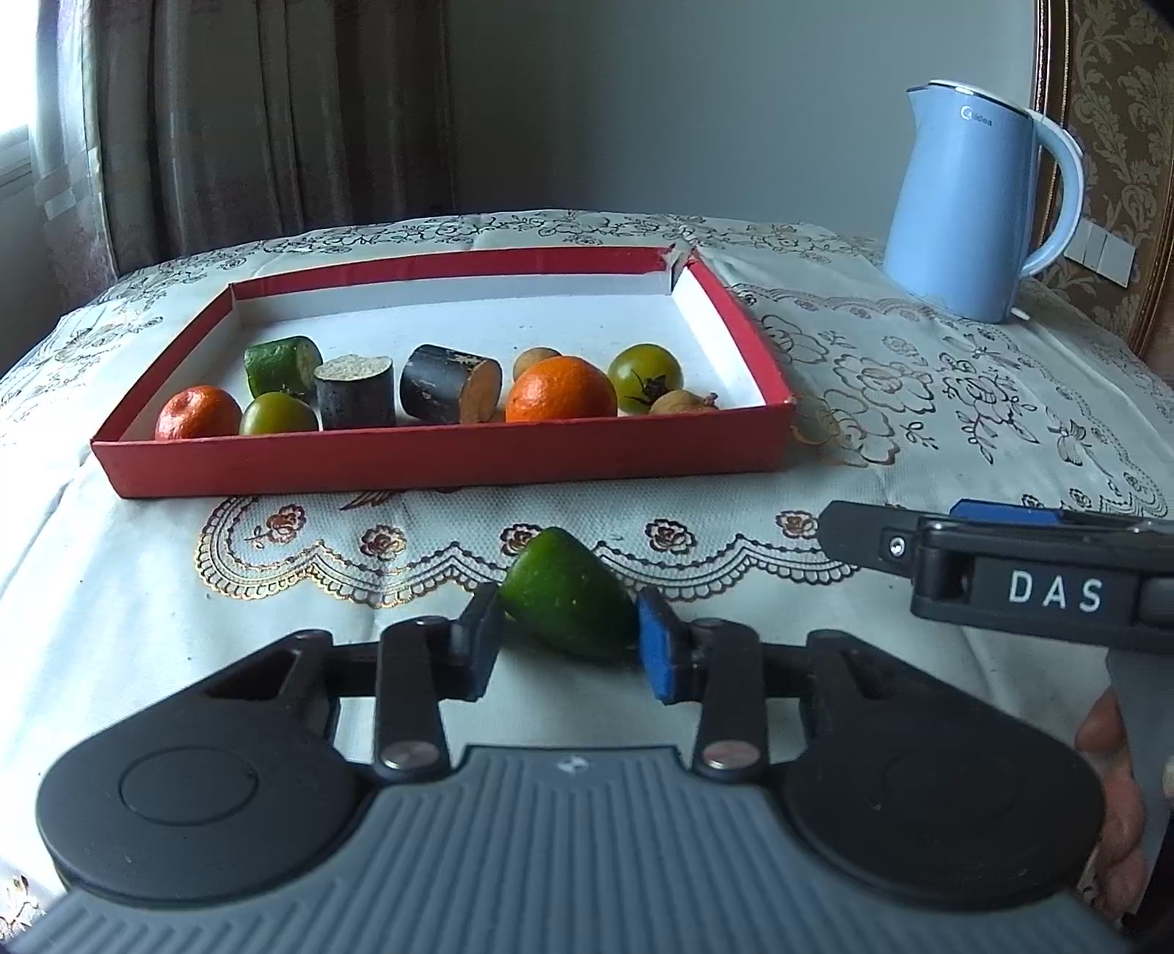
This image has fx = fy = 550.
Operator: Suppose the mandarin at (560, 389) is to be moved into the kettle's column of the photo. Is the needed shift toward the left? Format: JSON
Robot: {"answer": "no"}
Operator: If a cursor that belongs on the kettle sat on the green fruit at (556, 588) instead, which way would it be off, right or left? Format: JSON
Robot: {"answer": "left"}
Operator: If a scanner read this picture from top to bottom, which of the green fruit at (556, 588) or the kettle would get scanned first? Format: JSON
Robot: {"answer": "the kettle"}
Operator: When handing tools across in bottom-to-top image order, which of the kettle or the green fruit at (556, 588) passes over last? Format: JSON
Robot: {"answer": "the kettle"}
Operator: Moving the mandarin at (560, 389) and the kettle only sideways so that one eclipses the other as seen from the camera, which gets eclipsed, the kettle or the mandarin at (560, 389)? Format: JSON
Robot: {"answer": "the kettle"}
